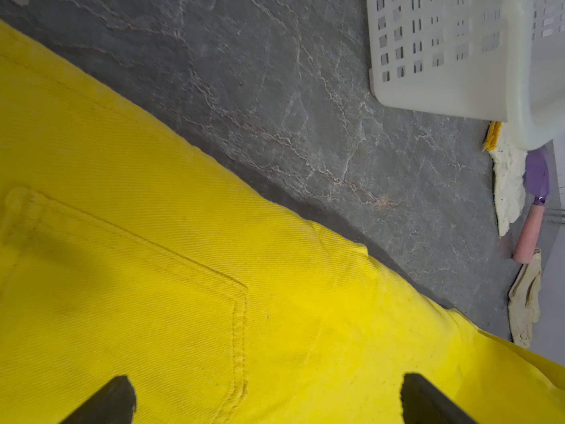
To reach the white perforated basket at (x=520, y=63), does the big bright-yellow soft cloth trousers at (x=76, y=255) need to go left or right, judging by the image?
right
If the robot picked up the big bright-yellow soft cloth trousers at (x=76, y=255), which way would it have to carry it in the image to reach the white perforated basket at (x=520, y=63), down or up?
up
